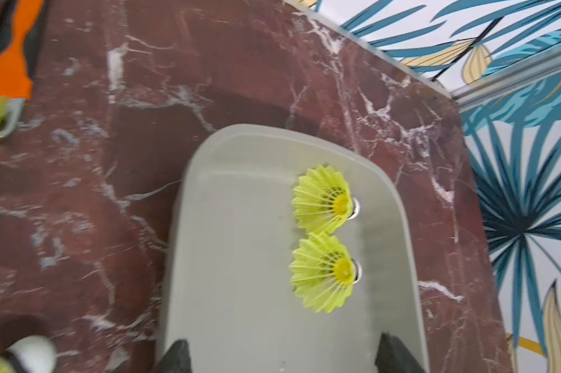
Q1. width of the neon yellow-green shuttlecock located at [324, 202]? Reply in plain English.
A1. The width across the neon yellow-green shuttlecock located at [324, 202] works out to 6.1 centimeters.

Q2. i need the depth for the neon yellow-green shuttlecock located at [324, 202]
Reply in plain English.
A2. The estimated depth of the neon yellow-green shuttlecock located at [324, 202] from the camera is 36.5 centimeters.

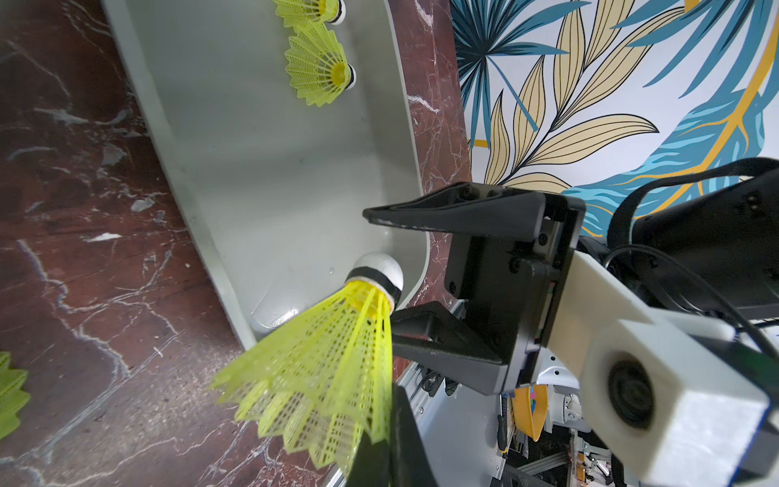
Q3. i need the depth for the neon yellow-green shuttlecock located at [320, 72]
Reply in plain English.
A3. The estimated depth of the neon yellow-green shuttlecock located at [320, 72] from the camera is 28.9 centimeters.

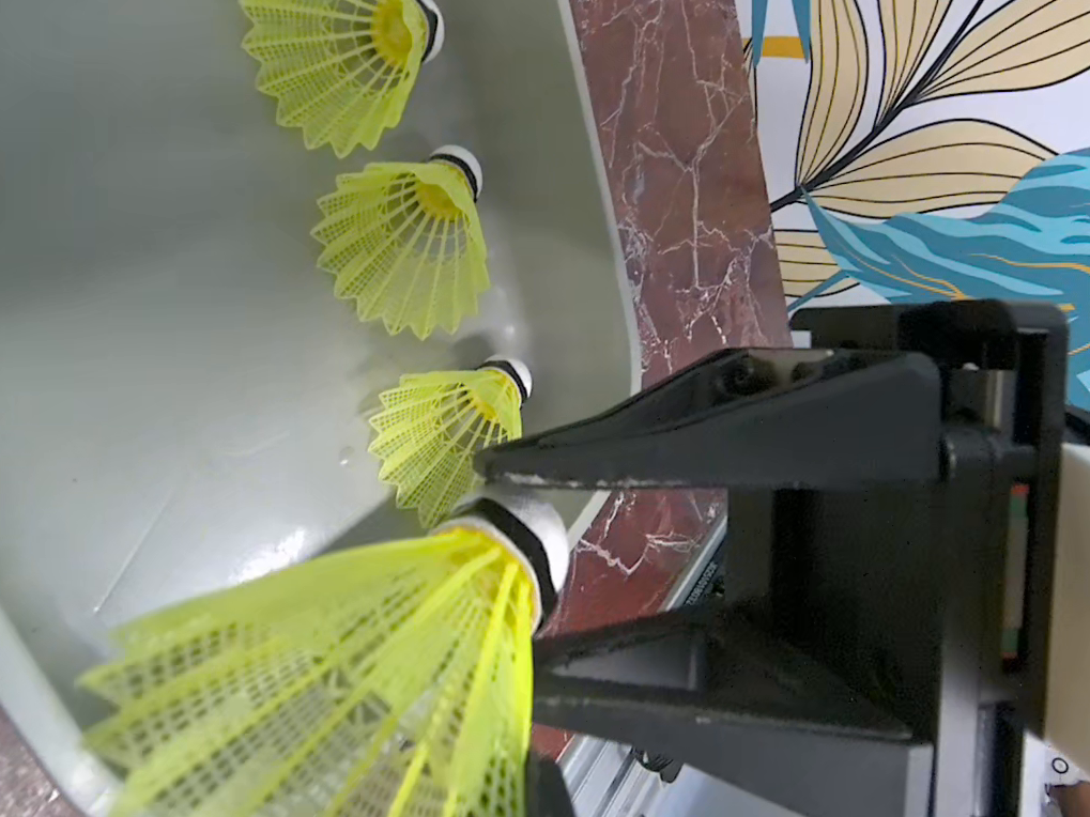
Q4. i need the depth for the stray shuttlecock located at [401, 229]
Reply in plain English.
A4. The estimated depth of the stray shuttlecock located at [401, 229] from the camera is 28.1 centimeters.

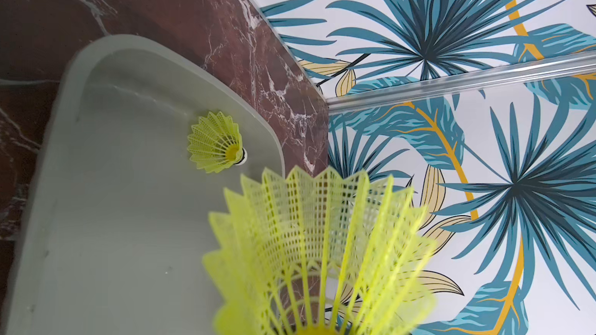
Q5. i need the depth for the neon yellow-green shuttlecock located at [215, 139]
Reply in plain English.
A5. The estimated depth of the neon yellow-green shuttlecock located at [215, 139] from the camera is 31.4 centimeters.

